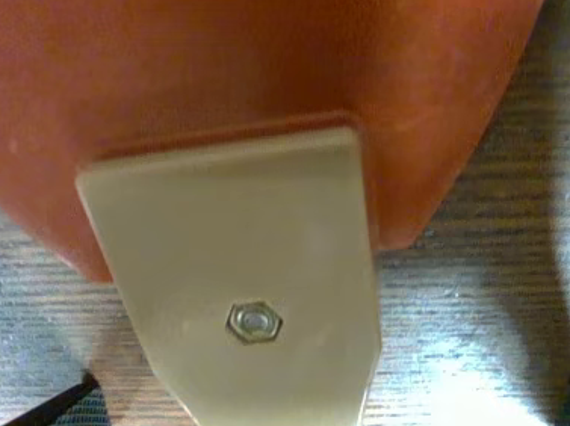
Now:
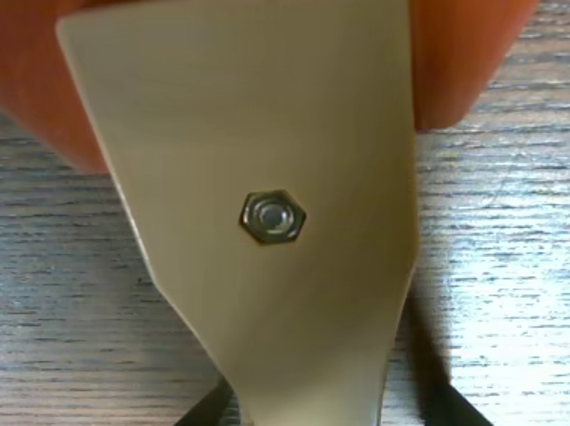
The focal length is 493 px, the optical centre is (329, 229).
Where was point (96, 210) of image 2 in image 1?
[103, 299]
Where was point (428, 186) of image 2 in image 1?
[395, 279]
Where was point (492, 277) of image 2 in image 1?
[457, 354]
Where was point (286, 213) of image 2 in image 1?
[266, 319]
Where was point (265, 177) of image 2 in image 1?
[247, 293]
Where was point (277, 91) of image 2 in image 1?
[256, 228]
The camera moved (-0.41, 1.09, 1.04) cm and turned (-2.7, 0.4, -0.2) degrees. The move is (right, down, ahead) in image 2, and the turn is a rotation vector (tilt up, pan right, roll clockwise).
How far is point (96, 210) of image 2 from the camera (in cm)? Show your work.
Match in image 1: (103, 299)
Lens distortion: small
Without the rotation = (103, 299) rotated by (2.7, -0.4, 0.2) degrees = (100, 275)
Shift in y = 275 - 210 = 65 px
Pixels from centre = 275 - 229 = 46 px
Depth = (focal length * move down - pixels from centre * move ahead) / shift = (493 * 1.09 - 46 * 1.04) / 65 = (537.37 - 47.84) / 65 = 489.53 / 65 = 7.5 cm
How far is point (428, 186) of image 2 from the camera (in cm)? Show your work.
Match in image 1: (395, 279)
Lens distortion: small
Without the rotation = (395, 279) rotated by (2.7, -0.4, 0.2) degrees = (391, 256)
Shift in y = 256 - 186 = 70 px
Pixels from centre = 256 - 229 = 27 px
Depth = (focal length * move down - pixels from centre * move ahead) / shift = (493 * 1.09 - 27 * 1.04) / 70 = (537.37 - 28.08) / 70 = 509.29 / 70 = 7.3 cm
